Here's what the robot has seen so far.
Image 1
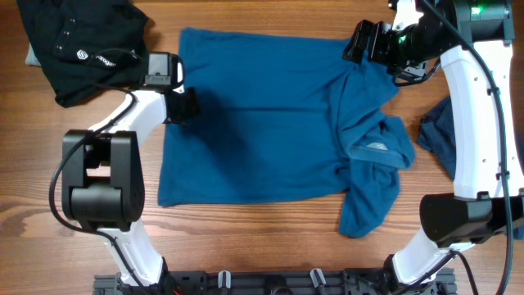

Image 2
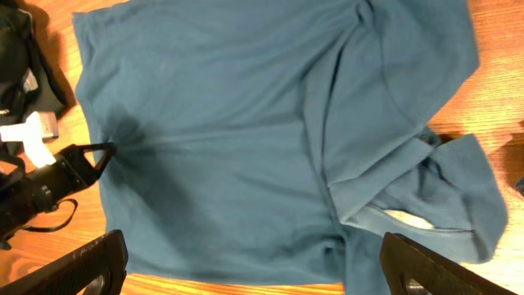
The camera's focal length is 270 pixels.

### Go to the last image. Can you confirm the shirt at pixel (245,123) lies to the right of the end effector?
nope

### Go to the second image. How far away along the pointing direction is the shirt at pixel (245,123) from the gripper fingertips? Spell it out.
two hundred ninety-four millimetres

